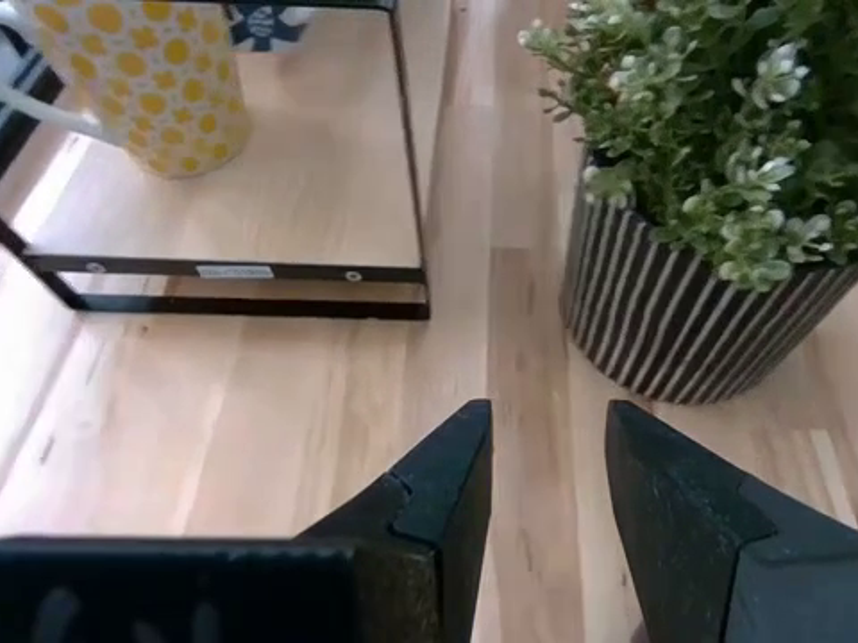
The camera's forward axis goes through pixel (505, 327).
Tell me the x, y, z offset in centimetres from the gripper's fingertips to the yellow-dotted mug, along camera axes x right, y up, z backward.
(-17.4, 14.2, -14.8)
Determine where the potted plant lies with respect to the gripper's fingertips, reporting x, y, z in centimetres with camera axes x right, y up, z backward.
(7.7, 8.1, -6.2)
